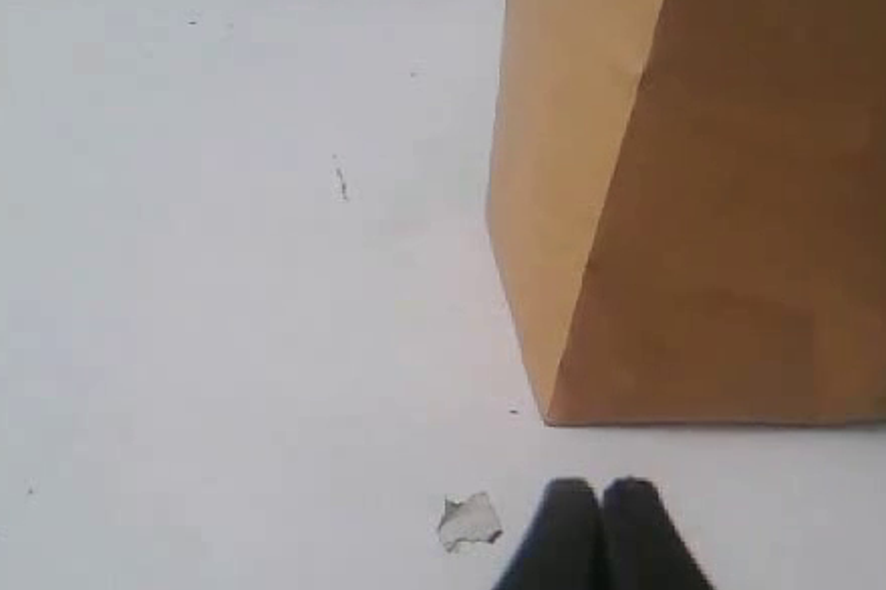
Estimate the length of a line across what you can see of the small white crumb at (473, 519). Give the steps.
Physical size ≈ 1.9 cm
Opposite edges: (438, 528), (496, 514)
Apparent size = √((496 − 438)² + (528 − 514)²) = 60 px
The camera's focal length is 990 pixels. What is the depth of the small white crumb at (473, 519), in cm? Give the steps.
Distance from the camera = focal length × physical size / apparent size = 990 × 1.9 / 60 = 31.4 cm
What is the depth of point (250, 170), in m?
0.459
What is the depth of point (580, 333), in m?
0.327
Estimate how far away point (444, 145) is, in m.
0.514
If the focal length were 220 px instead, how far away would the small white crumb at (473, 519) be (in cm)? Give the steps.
Distance from the camera = focal length × physical size / apparent size = 220 × 1.9 / 60 = 7.0 cm
